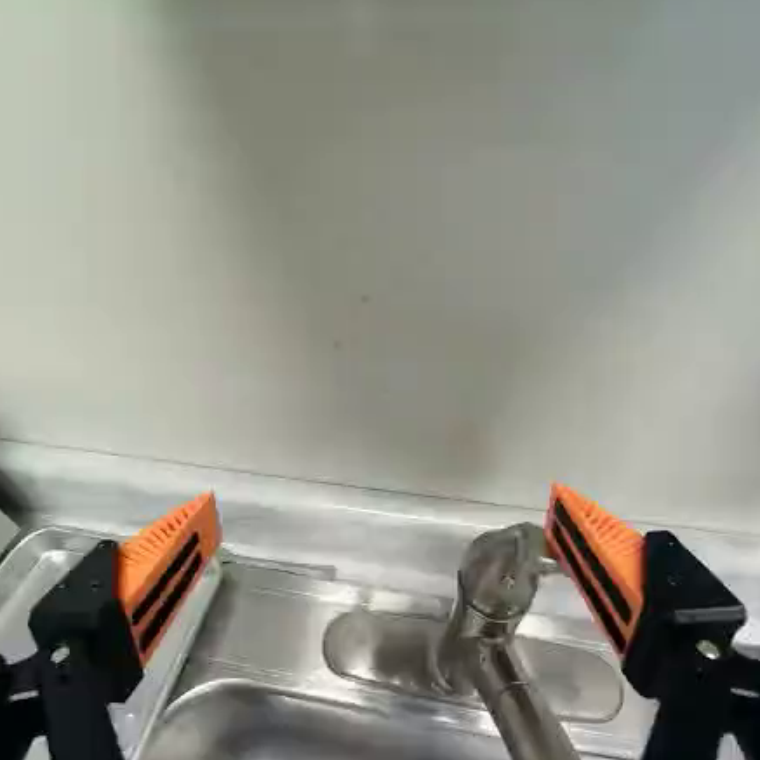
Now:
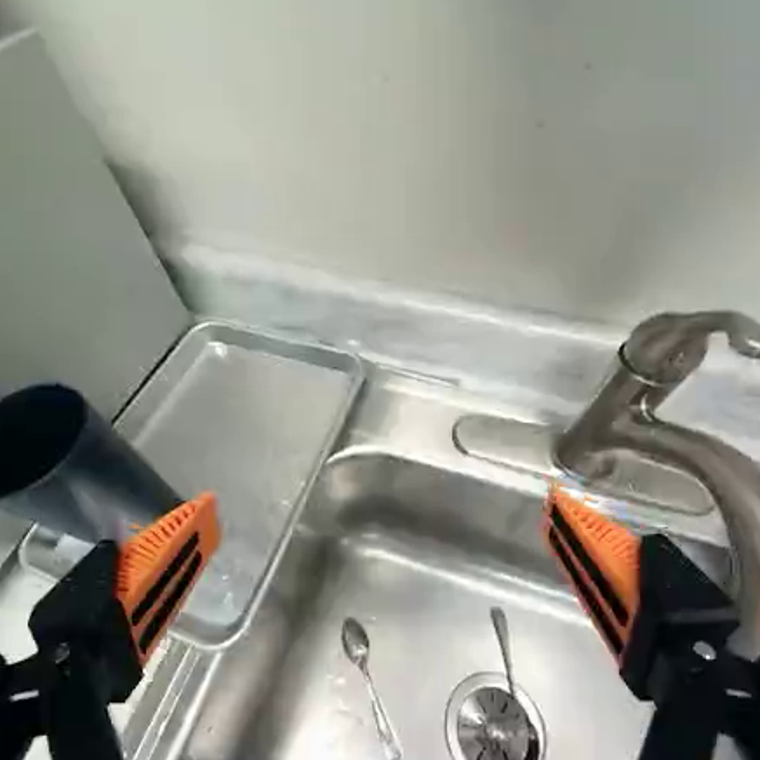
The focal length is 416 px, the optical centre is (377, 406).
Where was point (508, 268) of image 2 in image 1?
[355, 458]
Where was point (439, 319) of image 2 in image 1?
[295, 510]
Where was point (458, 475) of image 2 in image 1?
[329, 705]
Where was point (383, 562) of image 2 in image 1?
out of view
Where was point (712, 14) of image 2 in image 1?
[466, 251]
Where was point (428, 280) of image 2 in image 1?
[279, 470]
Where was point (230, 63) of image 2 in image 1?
[12, 293]
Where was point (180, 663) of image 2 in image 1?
out of view
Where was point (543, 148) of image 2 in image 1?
[349, 361]
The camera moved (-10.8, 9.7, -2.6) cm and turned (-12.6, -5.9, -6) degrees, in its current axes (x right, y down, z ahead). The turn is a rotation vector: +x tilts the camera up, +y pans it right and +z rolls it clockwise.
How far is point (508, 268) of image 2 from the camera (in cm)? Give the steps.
In image 1: (355, 458)
Lens distortion: small
Corrected for the turn = (355, 458) rotated by (12.6, 5.9, 6) degrees = (397, 366)
Disparity in x = 397 - 508 = -111 px
Pixels from centre = 397 - 377 = 20 px
Depth = (focal length * move right - pixels from centre * move ahead) / disparity = (416 * (-10.8) - 20 * (-2.6)) / (-111) = (-4492.8 - (-52)) / (-111) = -4440.8 / (-111) = 40.0 cm
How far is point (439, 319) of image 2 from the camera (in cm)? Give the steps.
In image 1: (295, 510)
Lens distortion: small
Corrected for the turn = (295, 510) rotated by (12.6, 5.9, 6) degrees = (335, 409)
Disparity in x = 335 - 439 = -104 px
Pixels from centre = 335 - 377 = -42 px
Depth = (focal length * move right - pixels from centre * move ahead) / disparity = (416 * (-10.8) - (-42) * (-2.6)) / (-104) = (-4492.8 - 109.2) / (-104) = -4602 / (-104) = 44.2 cm
